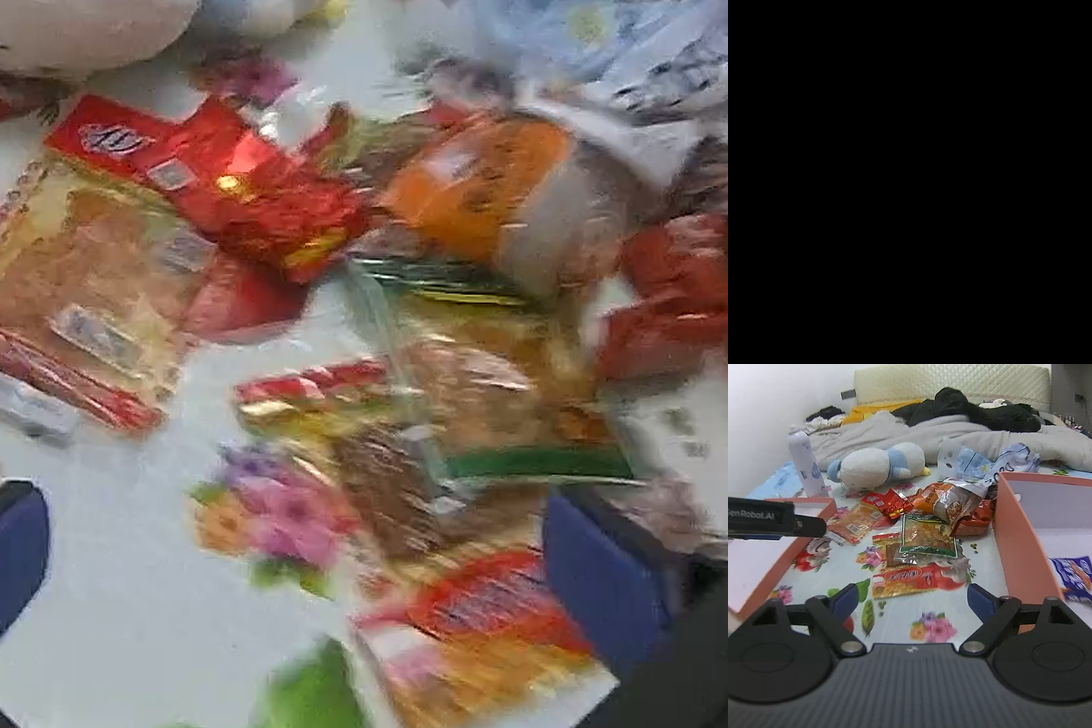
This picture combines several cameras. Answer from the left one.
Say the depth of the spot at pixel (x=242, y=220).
Around 15.1 inches.

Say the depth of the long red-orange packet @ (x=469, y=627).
Around 12.0 inches.

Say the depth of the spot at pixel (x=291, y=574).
Around 12.1 inches.

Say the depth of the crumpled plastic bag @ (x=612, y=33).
Around 22.0 inches.

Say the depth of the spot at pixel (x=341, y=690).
Around 11.1 inches.

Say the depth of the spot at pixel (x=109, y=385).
Around 13.1 inches.

